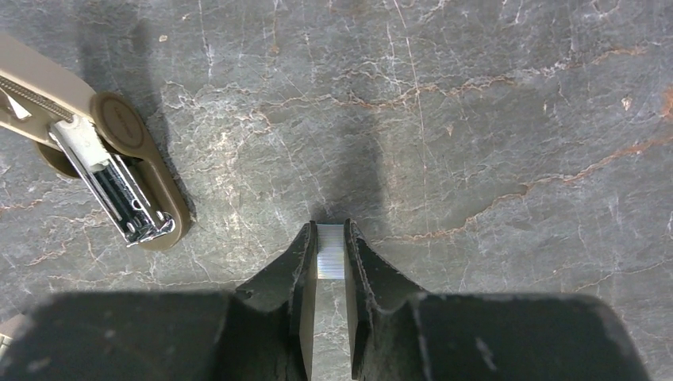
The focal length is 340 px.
Which is farther out, the tan stapler near (120, 187) or pixel (254, 271)? pixel (254, 271)
Along the viewing direction, how far away is pixel (670, 236) (cm)? Just the number. 15.3
Compute the depth of pixel (421, 236) in camera coordinates. Measure in cm. Just the number. 15.5
